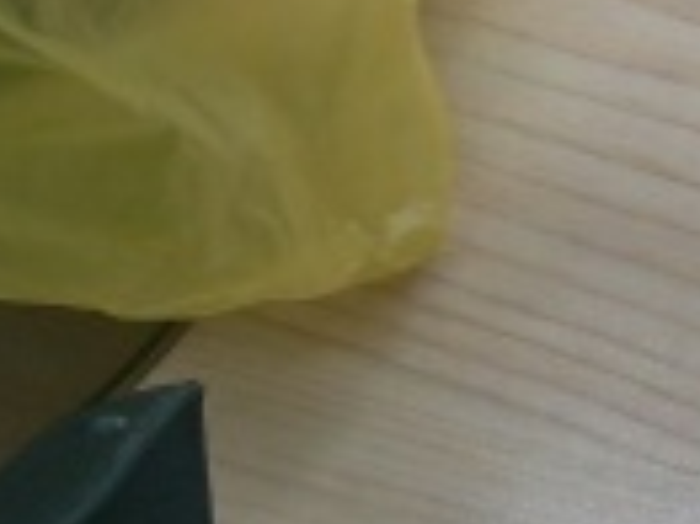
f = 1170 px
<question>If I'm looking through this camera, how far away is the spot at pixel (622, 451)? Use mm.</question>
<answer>It's roughly 122 mm from the lens.</answer>
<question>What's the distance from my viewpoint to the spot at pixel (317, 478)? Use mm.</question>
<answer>The depth is 128 mm.</answer>
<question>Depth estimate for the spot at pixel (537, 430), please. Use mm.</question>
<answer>Looks like 126 mm.</answer>
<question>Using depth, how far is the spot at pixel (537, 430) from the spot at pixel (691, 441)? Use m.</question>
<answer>Around 0.017 m.</answer>
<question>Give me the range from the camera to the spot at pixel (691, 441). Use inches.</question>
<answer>It's 4.8 in away.</answer>
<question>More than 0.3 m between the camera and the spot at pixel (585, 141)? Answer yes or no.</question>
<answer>no</answer>
